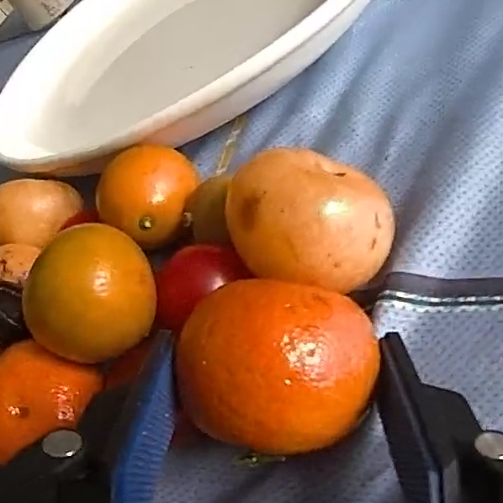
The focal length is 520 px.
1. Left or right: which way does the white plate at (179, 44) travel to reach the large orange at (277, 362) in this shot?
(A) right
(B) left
(A)
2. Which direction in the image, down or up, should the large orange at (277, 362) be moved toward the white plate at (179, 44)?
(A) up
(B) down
(A)
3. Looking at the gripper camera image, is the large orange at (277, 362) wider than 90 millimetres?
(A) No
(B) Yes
(A)
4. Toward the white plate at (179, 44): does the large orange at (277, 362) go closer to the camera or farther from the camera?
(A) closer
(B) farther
(B)
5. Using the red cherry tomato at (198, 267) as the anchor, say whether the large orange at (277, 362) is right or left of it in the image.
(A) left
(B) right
(B)
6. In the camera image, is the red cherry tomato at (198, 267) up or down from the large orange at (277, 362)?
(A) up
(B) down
(A)
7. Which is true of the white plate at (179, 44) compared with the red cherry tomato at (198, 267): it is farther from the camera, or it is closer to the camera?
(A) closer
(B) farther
(B)
